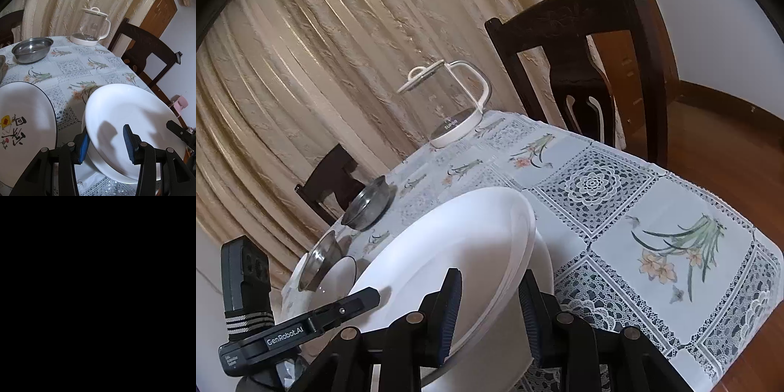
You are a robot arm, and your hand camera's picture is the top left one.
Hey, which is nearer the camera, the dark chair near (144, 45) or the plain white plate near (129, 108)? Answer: plain white plate
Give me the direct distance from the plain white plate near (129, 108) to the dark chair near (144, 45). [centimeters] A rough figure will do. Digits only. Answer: 44
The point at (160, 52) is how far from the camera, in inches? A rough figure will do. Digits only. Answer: 14
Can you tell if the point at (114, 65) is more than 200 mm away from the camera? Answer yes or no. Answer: Yes.
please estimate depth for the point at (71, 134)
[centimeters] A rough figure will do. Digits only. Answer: 14
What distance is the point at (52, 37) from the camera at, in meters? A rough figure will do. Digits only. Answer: 0.35
